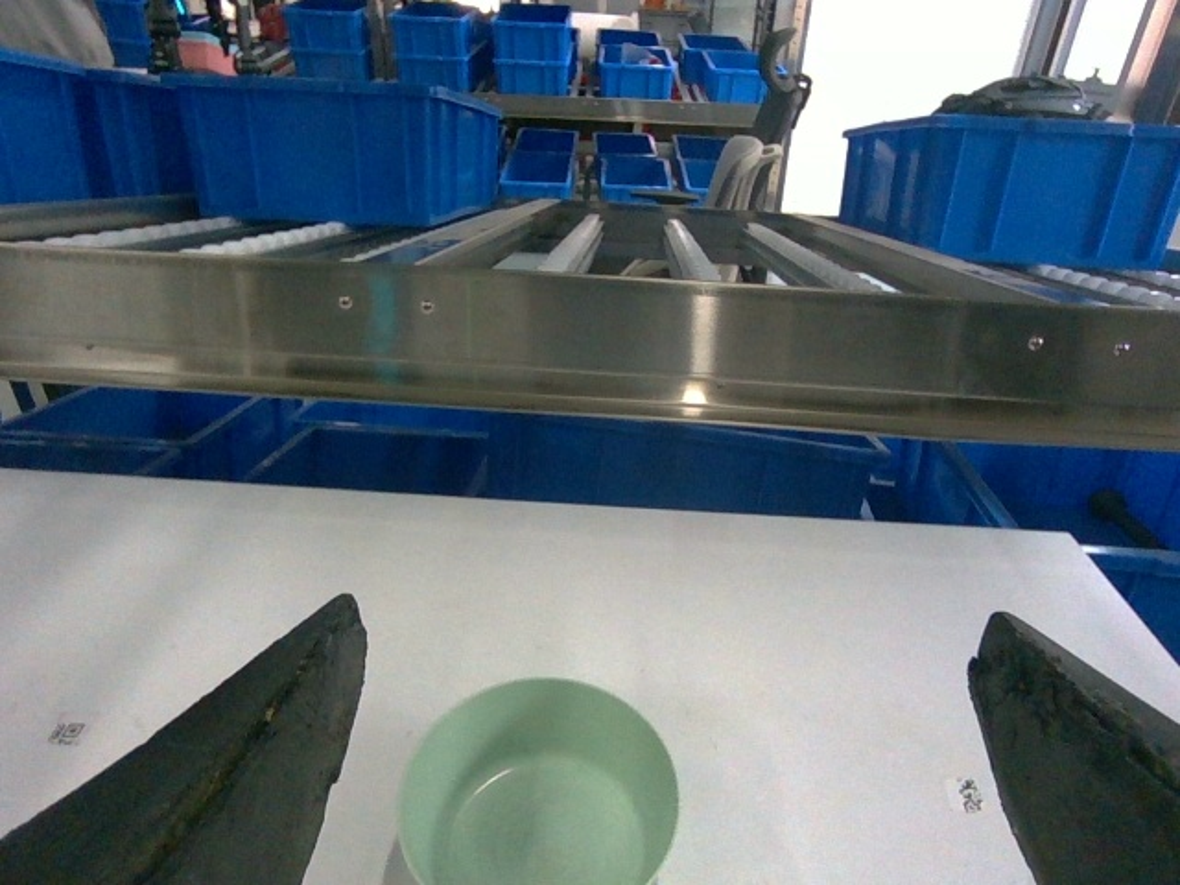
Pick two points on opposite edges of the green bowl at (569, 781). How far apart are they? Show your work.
Actual span ~ 12.3 cm
Edge pixels: (402, 781), (675, 781)
Apparent span = 675 - 402 = 273 px
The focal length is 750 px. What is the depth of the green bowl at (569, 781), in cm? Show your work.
Distance = focal length * actual span / apparent span = 750 * 12.3 / 273 = 33.8 cm
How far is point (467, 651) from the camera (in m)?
0.443
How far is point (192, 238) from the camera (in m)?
0.835
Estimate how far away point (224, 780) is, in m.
0.069
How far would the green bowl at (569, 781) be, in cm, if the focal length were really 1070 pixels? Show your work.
Distance = focal length * actual span / apparent span = 1070 * 12.3 / 273 = 48.2 cm
